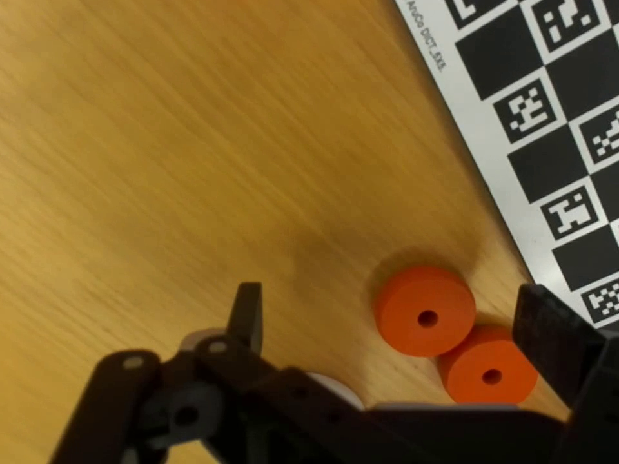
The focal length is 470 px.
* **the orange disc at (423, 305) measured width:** 36 mm
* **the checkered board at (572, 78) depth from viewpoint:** 144 mm
